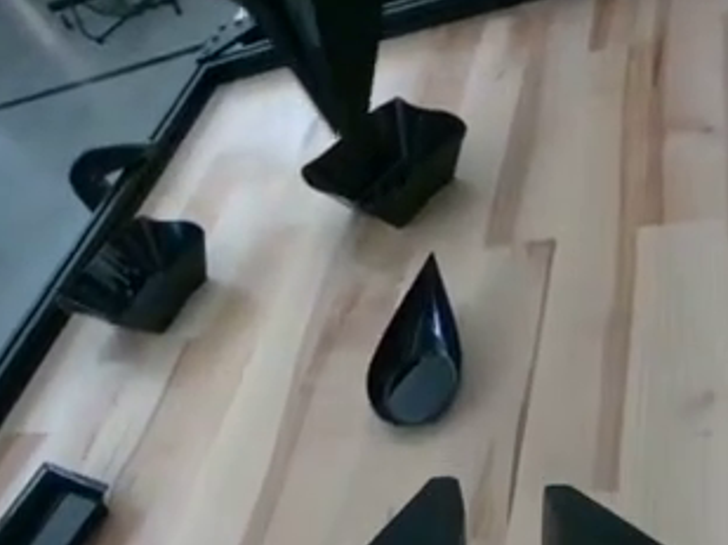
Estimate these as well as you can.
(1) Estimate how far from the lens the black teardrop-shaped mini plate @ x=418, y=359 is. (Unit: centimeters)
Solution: 35.8 centimeters.
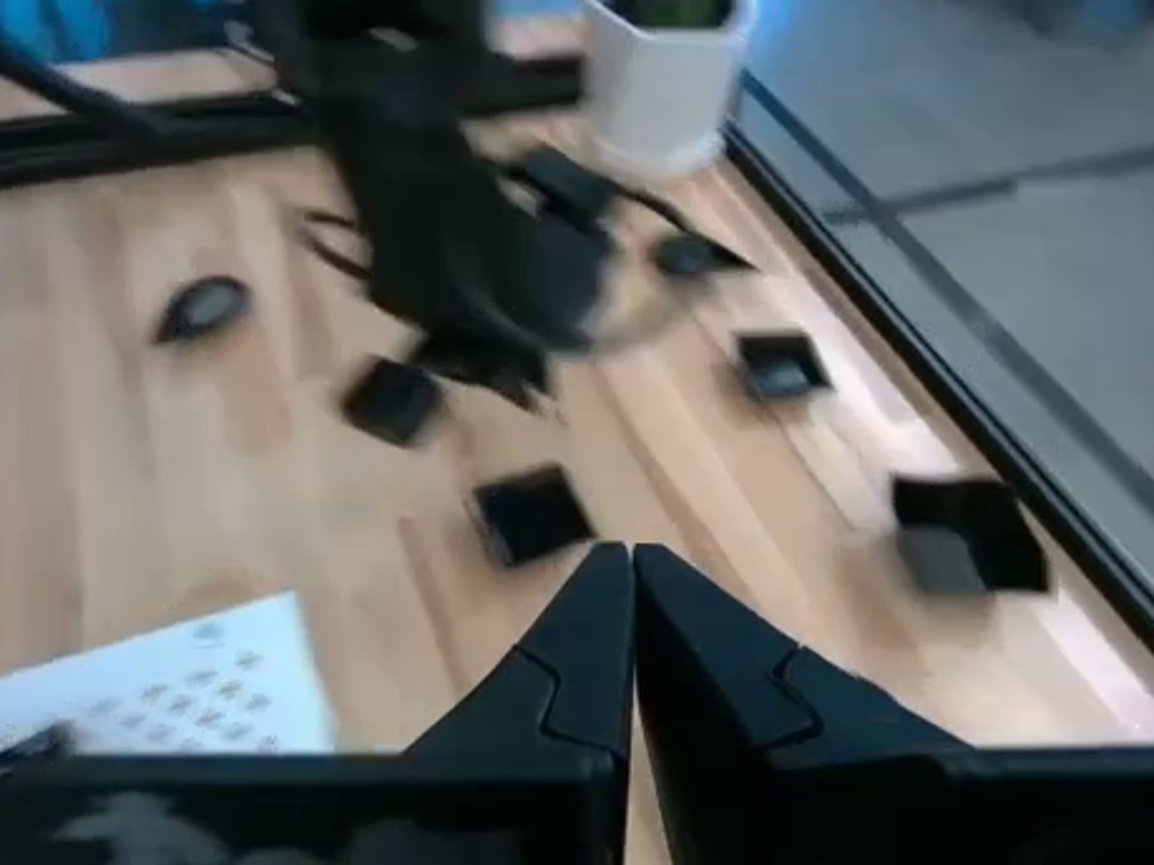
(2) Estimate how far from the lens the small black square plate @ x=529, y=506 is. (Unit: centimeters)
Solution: 51.4 centimeters.
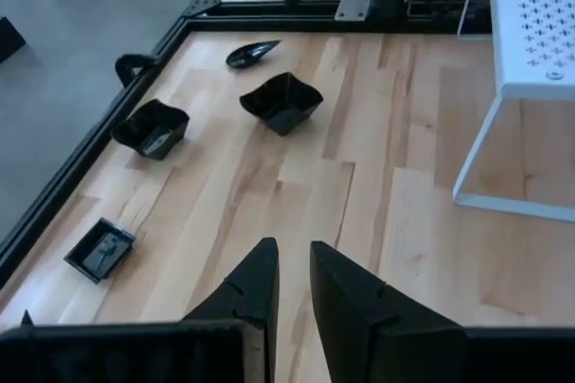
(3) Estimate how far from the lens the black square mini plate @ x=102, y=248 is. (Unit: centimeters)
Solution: 40.1 centimeters.
